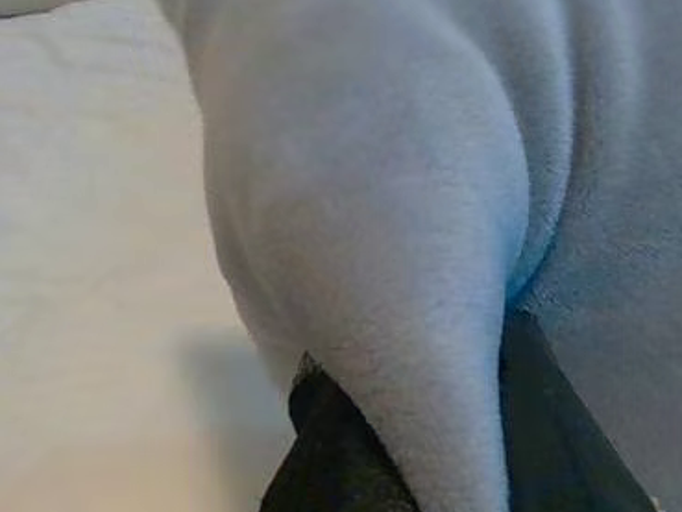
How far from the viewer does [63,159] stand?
2.221 feet

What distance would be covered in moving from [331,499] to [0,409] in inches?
16.05

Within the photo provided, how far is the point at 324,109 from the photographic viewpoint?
90 millimetres

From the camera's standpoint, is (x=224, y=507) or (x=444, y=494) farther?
(x=224, y=507)

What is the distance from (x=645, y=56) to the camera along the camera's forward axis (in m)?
0.106

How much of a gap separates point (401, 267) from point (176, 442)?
35.0 cm

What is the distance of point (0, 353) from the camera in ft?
1.507

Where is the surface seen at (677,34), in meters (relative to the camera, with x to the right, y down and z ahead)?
(0.048, -0.032, 0.107)

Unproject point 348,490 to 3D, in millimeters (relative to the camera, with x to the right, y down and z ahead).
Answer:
(1, 19, 61)

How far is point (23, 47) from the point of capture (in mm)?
915

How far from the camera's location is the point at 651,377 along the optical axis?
9.1 centimetres

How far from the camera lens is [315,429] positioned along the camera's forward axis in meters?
0.067

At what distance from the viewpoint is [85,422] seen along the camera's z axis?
1.340ft

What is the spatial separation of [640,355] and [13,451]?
0.374m

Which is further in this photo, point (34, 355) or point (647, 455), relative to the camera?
point (34, 355)

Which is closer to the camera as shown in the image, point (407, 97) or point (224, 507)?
point (407, 97)

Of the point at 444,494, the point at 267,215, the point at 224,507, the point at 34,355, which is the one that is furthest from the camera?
the point at 34,355

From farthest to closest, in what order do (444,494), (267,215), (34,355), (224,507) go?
(34,355) → (224,507) → (267,215) → (444,494)

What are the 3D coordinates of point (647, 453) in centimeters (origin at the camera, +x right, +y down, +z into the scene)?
(3.6, 2.3, 8.5)

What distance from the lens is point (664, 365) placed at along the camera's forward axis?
0.092 meters

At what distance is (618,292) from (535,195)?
0.059 feet

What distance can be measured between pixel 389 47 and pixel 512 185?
25 mm
